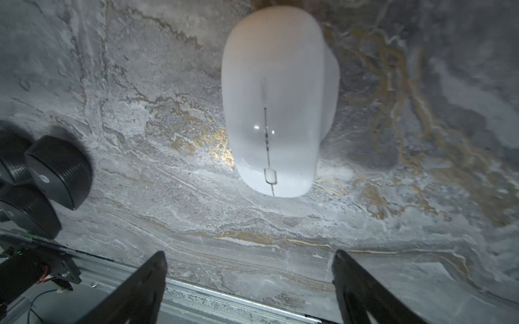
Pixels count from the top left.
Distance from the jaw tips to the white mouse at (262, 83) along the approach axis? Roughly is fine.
4 cm
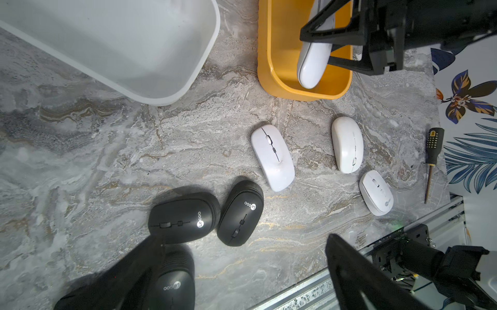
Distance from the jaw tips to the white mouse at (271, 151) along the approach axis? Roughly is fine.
19 cm
